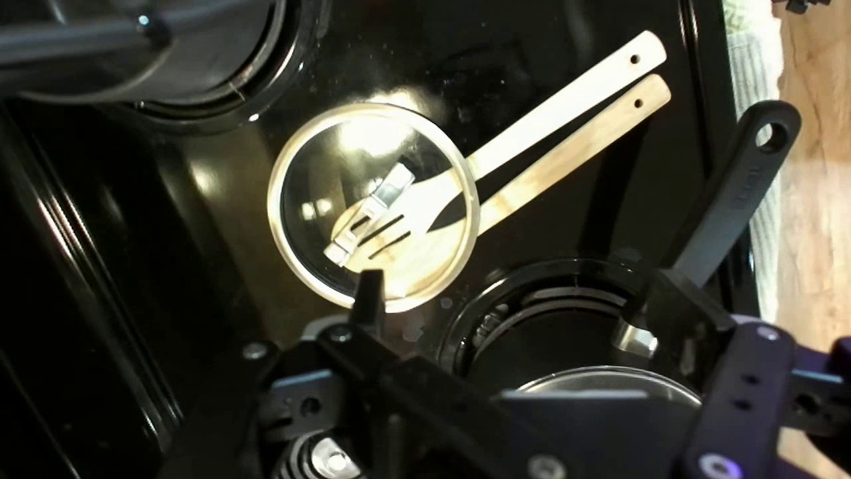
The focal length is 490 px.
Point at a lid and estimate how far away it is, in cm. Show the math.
Location: (367, 150)
Endpoints: (268, 194), (478, 219)
Apparent span = sqrt((478 - 268)**2 + (219 - 194)**2) = 211 px
Actual span ~ 17.5 cm
Depth = focal length * actual span / apparent span = 490 * 17.5 / 211 = 40.6 cm
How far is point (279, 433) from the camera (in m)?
0.11
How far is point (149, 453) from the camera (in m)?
0.47
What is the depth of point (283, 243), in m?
0.42
